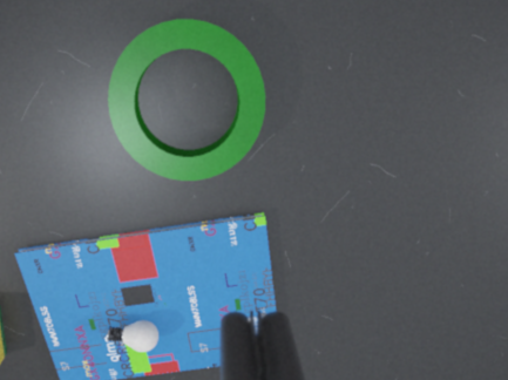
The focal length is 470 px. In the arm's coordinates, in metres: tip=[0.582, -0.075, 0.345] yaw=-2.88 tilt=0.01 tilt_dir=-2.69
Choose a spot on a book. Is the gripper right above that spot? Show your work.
Book: pixel (150, 289)
Spot straight below the gripper: (220, 123)
Error right in the image ≈ -0.060 m
Error up in the image ≈ -0.143 m
Image right, in the arm's axes = (cos(yaw), sin(yaw)) = (cos(-2.88), sin(-2.88)) = (-0.966, -0.259)
Image up, in the arm's axes = (-sin(yaw), cos(yaw)) = (0.259, -0.966)
Move = error right × image right + error up × image up = -0.060 × (-0.966, -0.259) + (-0.143) × (0.259, -0.966) = (0.021, 0.154) m
Goal = tip + move = (0.582, -0.075) + (0.021, 0.154) = (0.603, 0.079) m
Distance to move = √(0.021² + 0.154²) = 0.155 m
Lined up (within 0.02 m)? 0.155 ≥ 0.02, so no
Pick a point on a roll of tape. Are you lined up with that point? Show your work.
Roll of tape: pixel (134, 121)
Spot straight below the gripper: (220, 123)
Error right in the image ≈ -0.064 m
Error up in the image ≈ 0.006 m
Image right, in the arm's axes = (cos(yaw), sin(yaw)) = (cos(-2.88), sin(-2.88)) = (-0.966, -0.259)
Image up, in the arm's axes = (-sin(yaw), cos(yaw)) = (0.259, -0.966)
Move = error right × image right + error up × image up = -0.064 × (-0.966, -0.259) + 0.006 × (0.259, -0.966) = (0.063, 0.011) m
Goal = tip + move = (0.582, -0.075) + (0.063, 0.011) = (0.645, -0.064) m
Distance to move = √(0.063² + 0.011²) = 0.064 m
Lined up (within 0.02 m)? 0.064 ≥ 0.02, so no
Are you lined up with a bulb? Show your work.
Bulb: pixel (135, 336)
Spot straight below the gripper: (220, 123)
Error right in the image ≈ -0.073 m
Error up in the image ≈ -0.176 m
Image right, in the arm's axes = (cos(yaw), sin(yaw)) = (cos(-2.88), sin(-2.88)) = (-0.966, -0.259)
Image up, in the arm's axes = (-sin(yaw), cos(yaw)) = (0.259, -0.966)
Move = error right × image right + error up × image up = -0.073 × (-0.966, -0.259) + (-0.176) × (0.259, -0.966) = (0.025, 0.189) m
Goal = tip + move = (0.582, -0.075) + (0.025, 0.189) = (0.607, 0.114) m
Distance to move = √(0.025² + 0.189²) = 0.191 m
Lined up (within 0.02 m)? 0.191 ≥ 0.02, so no
